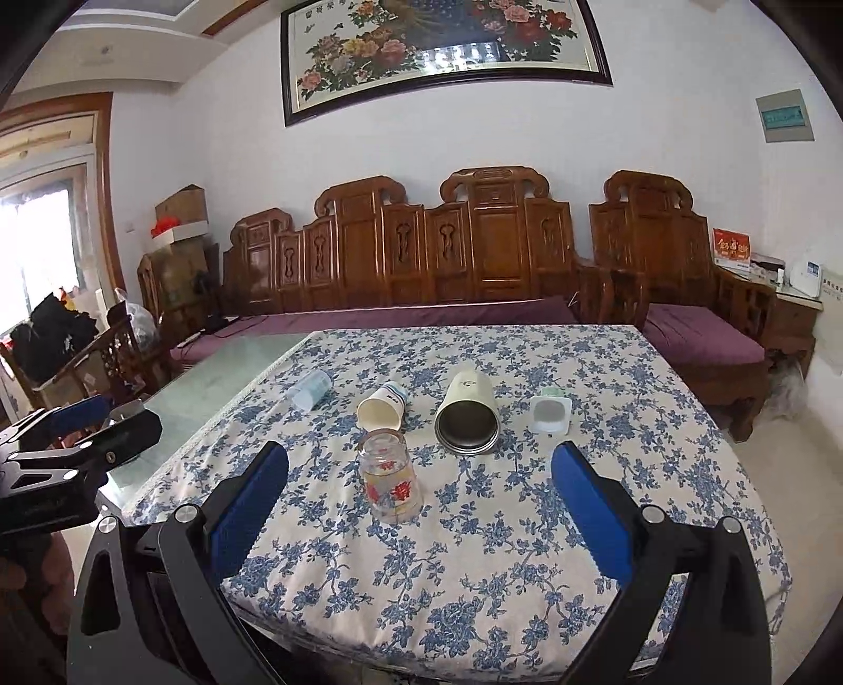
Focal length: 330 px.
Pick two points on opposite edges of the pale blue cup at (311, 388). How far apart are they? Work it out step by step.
Physical size ≈ 9.6 cm
Edge pixels: (292, 405), (329, 375)
Apparent size = √((329 − 292)² + (405 − 375)²) = 48 px
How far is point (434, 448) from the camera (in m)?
0.473
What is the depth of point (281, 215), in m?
1.693
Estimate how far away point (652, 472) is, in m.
0.342
